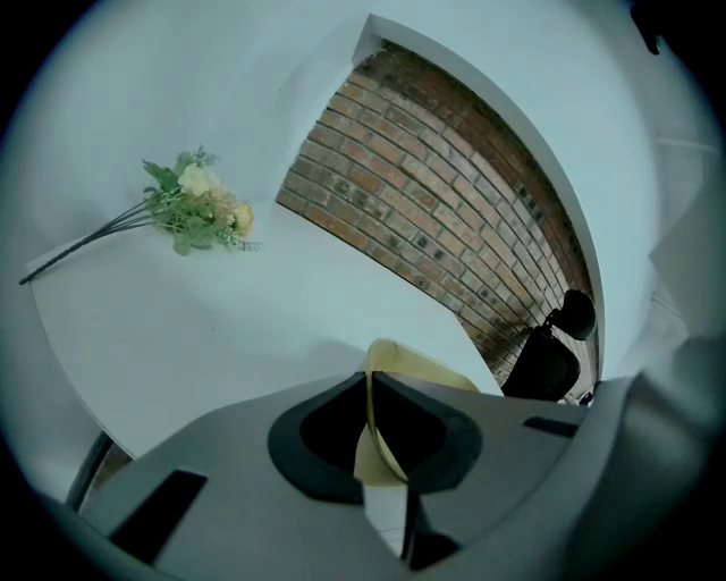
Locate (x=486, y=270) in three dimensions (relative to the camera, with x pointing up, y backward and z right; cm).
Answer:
(7.7, -59.9, 48.5)

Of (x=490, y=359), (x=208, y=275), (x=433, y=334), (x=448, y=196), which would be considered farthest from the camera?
(x=490, y=359)

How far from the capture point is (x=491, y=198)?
18.92 inches

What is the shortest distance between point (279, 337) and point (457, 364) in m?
0.35

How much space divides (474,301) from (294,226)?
28.88 inches

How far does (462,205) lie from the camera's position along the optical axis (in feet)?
1.64

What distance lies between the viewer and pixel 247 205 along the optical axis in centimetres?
21.1

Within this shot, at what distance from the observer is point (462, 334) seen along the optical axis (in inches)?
20.24

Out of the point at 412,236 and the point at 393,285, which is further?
the point at 412,236

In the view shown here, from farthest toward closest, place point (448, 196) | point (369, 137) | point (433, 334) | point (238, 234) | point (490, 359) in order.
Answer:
1. point (490, 359)
2. point (448, 196)
3. point (369, 137)
4. point (433, 334)
5. point (238, 234)

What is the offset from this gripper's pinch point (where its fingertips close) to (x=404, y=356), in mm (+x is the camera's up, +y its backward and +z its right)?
(-10, -42, 29)

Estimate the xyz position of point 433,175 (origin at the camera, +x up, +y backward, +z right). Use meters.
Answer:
(0.365, -0.464, 0.220)

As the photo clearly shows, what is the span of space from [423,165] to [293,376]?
0.62 m

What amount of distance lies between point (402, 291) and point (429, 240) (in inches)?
8.46

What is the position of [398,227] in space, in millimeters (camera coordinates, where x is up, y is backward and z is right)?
(206, -540, 113)

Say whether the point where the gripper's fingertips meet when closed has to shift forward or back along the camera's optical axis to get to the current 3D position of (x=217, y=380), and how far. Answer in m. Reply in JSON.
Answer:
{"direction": "back", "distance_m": 0.018}

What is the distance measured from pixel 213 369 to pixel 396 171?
23.62 inches

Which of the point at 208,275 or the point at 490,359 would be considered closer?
the point at 208,275

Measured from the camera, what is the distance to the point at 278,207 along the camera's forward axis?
1.566 feet

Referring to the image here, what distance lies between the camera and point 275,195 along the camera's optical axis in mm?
484

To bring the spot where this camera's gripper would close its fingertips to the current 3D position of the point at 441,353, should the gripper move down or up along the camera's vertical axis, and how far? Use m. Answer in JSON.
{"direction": "down", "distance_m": 0.080}

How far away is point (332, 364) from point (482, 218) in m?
0.66

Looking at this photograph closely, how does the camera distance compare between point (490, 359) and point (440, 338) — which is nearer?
point (440, 338)

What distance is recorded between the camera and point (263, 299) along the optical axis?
18.2 centimetres

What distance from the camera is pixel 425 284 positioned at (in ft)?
2.06

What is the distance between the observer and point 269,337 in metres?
0.15

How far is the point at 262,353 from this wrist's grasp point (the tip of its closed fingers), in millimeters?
100
